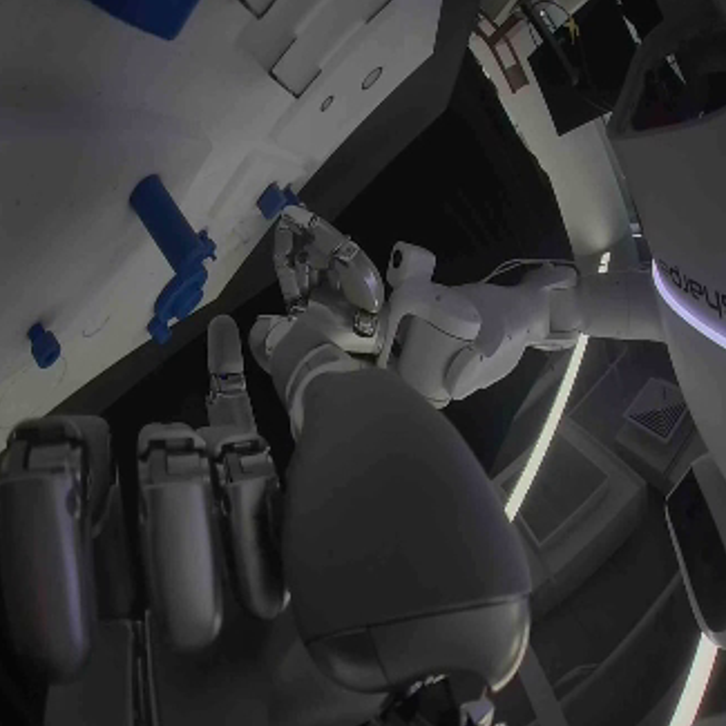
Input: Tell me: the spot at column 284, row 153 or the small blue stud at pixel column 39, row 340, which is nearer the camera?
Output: Comparing the spot at column 284, row 153 and the small blue stud at pixel column 39, row 340, the smaller distance from the camera belongs to the small blue stud at pixel column 39, row 340.
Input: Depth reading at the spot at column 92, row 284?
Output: Relative to the camera, the spot at column 92, row 284 sits at a depth of 109 mm.
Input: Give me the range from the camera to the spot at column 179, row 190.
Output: Relative to the camera, the spot at column 179, row 190 sits at a depth of 124 mm.
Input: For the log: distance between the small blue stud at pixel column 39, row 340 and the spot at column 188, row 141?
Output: Taking depth into account, the small blue stud at pixel column 39, row 340 and the spot at column 188, row 141 are 100 mm apart.
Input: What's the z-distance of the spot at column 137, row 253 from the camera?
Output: From where the picture was taken, the spot at column 137, row 253 is about 139 mm away.
